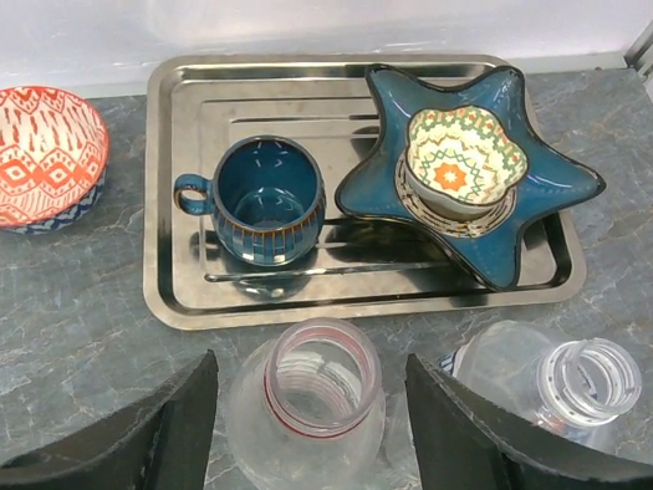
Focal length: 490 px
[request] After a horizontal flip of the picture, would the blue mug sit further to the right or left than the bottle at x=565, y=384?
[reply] right
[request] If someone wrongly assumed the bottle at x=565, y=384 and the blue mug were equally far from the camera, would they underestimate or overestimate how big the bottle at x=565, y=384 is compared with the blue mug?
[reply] overestimate
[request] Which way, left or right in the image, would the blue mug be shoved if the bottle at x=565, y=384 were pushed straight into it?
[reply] left
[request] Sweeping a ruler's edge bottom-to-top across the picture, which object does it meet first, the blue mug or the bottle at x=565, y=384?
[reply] the bottle
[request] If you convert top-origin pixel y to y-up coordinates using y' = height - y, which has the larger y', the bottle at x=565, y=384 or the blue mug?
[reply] the blue mug
